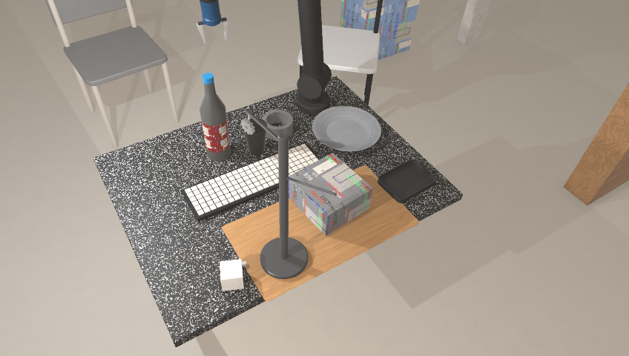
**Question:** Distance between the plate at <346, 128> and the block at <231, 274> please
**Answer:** around 0.70 metres

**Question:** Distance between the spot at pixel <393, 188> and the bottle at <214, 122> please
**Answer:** around 0.58 metres

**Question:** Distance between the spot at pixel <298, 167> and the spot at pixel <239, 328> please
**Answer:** around 0.90 metres

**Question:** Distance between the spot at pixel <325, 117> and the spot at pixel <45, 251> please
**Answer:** around 1.53 metres

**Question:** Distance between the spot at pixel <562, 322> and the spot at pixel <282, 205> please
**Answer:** around 1.65 metres

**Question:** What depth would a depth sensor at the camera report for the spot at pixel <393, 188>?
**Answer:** around 1.48 metres

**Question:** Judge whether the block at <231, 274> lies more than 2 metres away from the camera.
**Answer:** no

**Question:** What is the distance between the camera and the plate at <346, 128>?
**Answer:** around 1.67 metres

